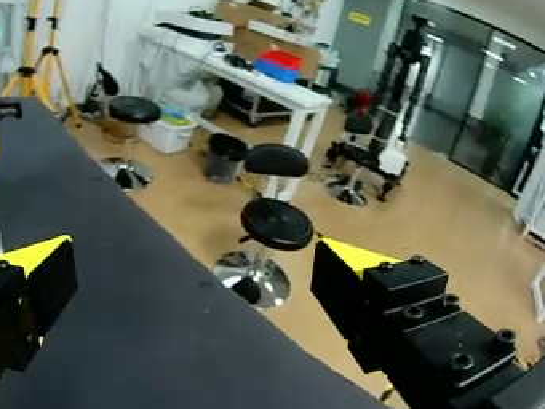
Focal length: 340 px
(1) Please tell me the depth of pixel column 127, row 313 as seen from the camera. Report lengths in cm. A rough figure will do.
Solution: 35
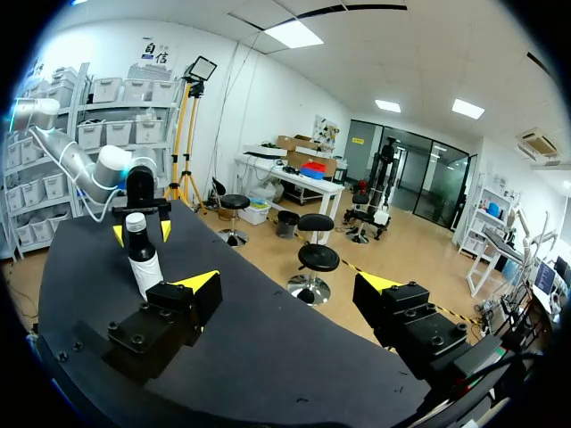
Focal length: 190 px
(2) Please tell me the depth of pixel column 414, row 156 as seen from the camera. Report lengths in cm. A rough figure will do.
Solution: 407
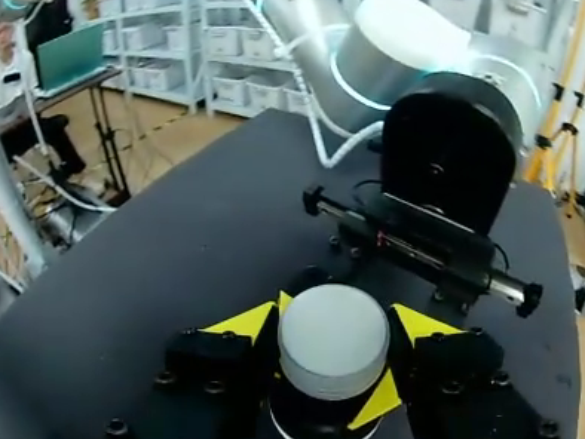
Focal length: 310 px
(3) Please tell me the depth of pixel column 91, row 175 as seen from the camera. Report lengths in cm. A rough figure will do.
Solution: 174
